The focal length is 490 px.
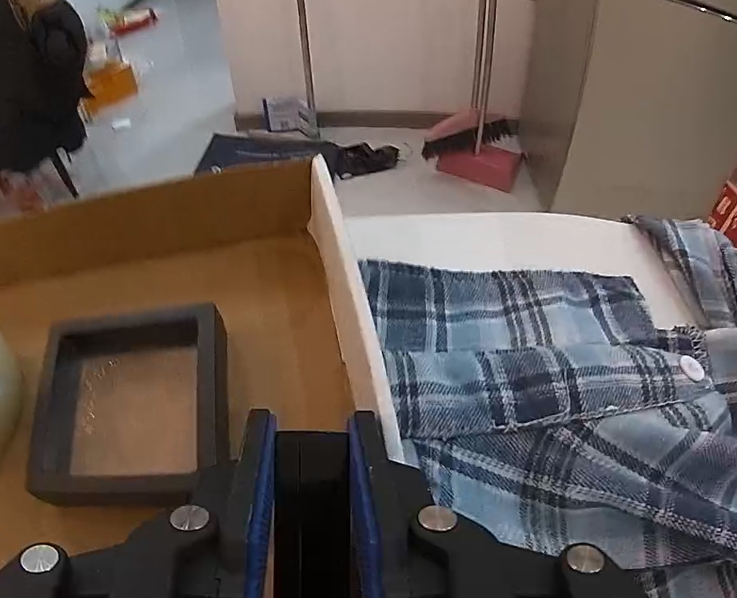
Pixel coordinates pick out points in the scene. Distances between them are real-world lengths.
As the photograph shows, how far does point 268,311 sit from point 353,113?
1471 mm

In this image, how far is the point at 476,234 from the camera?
234mm

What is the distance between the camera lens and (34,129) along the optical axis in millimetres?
1031

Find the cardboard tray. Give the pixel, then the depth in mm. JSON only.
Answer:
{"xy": [333, 246], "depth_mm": 163}

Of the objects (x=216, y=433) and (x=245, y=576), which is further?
(x=216, y=433)

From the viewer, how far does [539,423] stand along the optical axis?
157mm

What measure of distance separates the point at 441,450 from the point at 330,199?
93 millimetres

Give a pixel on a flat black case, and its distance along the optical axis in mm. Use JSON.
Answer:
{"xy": [309, 572], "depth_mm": 104}

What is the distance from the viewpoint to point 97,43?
187.1 centimetres

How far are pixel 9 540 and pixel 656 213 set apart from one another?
146.3cm

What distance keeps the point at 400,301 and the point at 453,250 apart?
0.141 ft

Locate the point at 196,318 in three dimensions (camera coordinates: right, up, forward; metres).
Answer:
(-0.060, -0.007, 0.164)

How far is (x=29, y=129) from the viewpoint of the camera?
3.320ft

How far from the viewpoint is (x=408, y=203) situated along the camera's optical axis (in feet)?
4.380

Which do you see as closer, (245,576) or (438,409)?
(245,576)

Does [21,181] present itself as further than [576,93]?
Yes

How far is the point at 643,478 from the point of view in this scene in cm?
13.5

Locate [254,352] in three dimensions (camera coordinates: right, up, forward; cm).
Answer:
(-4.2, -2.0, 17.7)

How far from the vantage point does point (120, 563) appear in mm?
61
